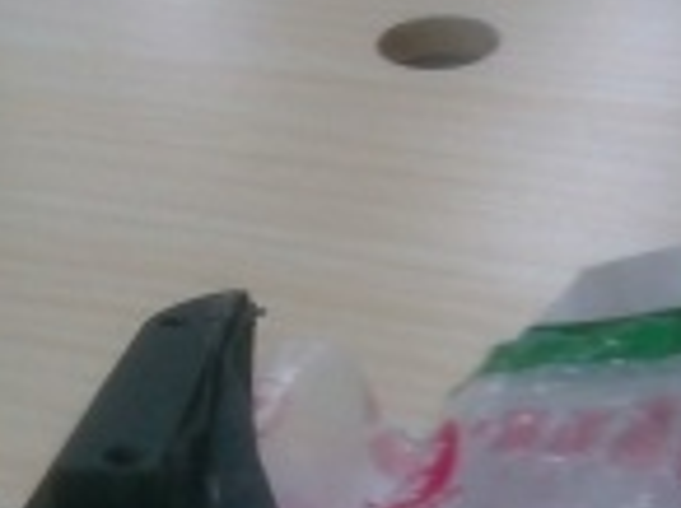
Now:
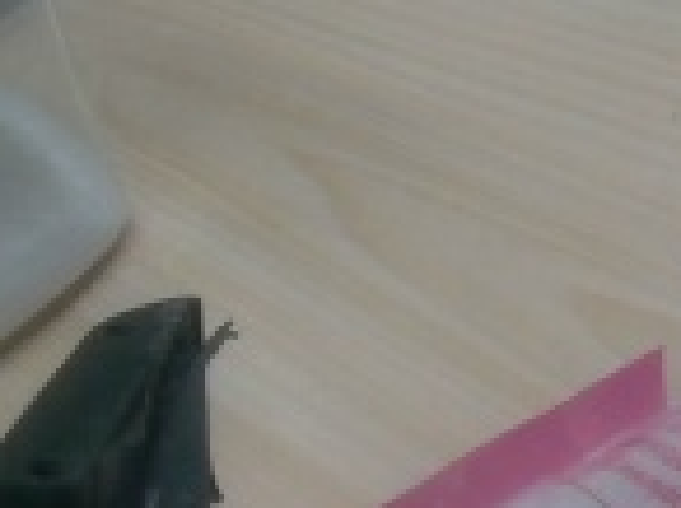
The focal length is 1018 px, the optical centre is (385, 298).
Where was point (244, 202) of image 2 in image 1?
out of view
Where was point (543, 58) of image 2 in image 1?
[8, 293]
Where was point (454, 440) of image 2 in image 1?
out of view
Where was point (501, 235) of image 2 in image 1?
out of view
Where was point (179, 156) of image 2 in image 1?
out of view
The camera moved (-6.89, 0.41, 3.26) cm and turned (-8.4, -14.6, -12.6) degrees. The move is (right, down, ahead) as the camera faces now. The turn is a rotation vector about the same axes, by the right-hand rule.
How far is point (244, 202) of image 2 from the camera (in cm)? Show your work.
Match in image 1: out of view, so can't triangulate
Depth by eye ≈ 24.5 cm
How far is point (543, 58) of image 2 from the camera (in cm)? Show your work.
Match in image 1: (8, 293)
Lens distortion: small
Corrected for the turn = (8, 293) rotated by (8.4, 14.6, 12.6) degrees = (303, 96)
Disparity in x = 303 − 543 = -240 px
Pixels from centre = 303 − 385 = -82 px
Depth = (focal length × move right − pixels from centre × move ahead) / disparity = (1018 × (-6.89) − (-82) × 3.26) / (-240) = (-7014.02 − (-267.32)) / (-240) = -6746.7 / (-240) = 28.1 cm
